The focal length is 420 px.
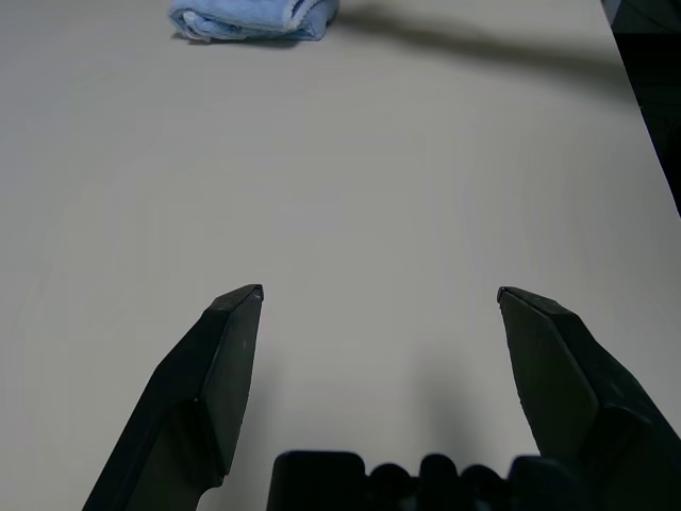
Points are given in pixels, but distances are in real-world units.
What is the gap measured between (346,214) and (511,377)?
13.2cm

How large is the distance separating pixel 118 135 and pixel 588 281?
362 millimetres

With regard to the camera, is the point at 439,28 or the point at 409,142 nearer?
the point at 409,142

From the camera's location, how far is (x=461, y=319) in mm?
202

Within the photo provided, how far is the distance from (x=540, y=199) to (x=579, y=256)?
47mm

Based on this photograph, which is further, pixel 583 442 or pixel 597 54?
pixel 597 54

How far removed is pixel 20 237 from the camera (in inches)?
10.70

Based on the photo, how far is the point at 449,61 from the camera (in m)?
0.39

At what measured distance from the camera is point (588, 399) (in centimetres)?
7.3

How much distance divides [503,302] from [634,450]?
5.2 cm

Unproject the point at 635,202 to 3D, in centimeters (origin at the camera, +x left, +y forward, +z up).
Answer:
(-17.7, 24.5, 3.4)

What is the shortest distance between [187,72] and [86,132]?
121mm

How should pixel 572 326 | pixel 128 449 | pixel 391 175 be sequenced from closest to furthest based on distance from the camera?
pixel 128 449, pixel 572 326, pixel 391 175

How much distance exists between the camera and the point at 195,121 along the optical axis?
351 millimetres

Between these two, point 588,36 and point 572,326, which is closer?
point 572,326

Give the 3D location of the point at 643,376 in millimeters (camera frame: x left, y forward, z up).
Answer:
(-130, 175, -50)

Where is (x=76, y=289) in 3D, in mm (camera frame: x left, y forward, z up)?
(151, 237, -17)

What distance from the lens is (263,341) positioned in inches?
7.99

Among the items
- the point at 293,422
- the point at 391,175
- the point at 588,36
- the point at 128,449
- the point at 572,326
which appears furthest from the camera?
the point at 588,36

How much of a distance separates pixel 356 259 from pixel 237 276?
0.07 meters

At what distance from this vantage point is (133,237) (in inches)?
10.27

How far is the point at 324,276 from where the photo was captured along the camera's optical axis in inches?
8.94

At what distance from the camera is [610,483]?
73 millimetres
